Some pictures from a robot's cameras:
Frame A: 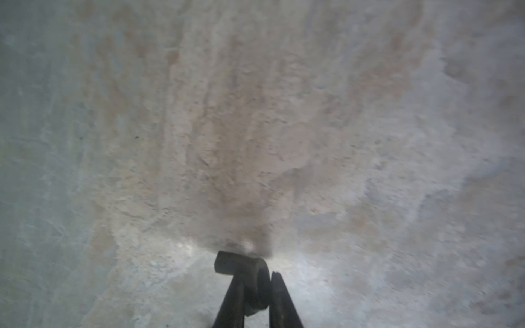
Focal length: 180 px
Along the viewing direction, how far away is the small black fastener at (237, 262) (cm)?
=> 9.7 centimetres.
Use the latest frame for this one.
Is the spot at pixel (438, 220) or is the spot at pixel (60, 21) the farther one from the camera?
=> The spot at pixel (438, 220).
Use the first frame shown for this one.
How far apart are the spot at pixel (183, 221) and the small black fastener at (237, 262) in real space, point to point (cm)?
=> 3.6 centimetres.
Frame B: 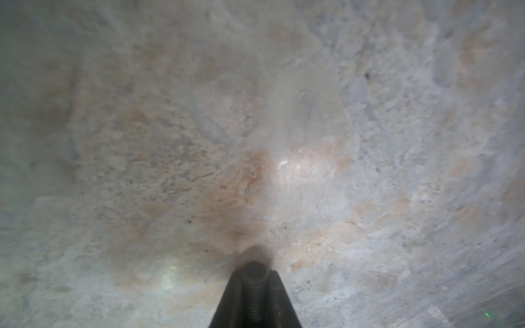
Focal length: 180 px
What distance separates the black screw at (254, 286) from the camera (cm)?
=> 8.6 centimetres.
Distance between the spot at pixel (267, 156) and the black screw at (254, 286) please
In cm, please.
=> 5.9 centimetres.
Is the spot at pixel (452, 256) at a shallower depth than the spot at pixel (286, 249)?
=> No.
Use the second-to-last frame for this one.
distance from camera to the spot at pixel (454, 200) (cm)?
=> 10.2 centimetres.
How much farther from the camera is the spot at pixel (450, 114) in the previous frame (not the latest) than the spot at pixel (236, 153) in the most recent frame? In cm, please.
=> 2.8 centimetres.
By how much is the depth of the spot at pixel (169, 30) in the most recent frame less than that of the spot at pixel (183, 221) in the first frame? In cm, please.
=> 5.4 centimetres.
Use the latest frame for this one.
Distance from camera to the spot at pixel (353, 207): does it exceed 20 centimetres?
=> No.
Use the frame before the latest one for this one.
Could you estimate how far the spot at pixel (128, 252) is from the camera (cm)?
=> 10.2 centimetres.
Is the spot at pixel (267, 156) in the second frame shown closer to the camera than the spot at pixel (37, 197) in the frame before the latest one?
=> Yes.
